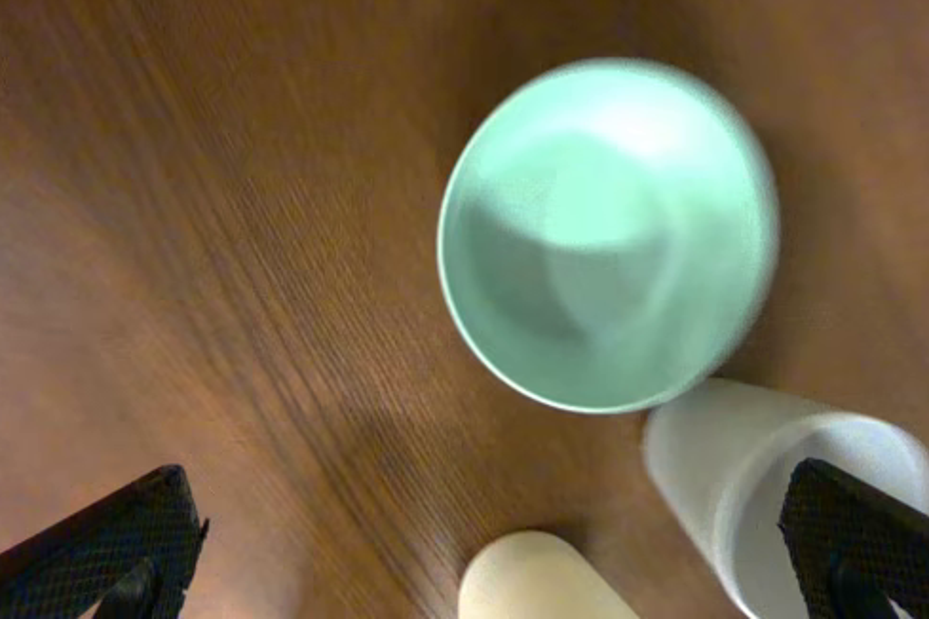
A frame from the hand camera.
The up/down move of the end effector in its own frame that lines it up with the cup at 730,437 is 0.07 meters down.
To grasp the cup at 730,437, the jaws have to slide right.
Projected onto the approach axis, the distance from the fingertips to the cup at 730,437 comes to 0.10 meters.
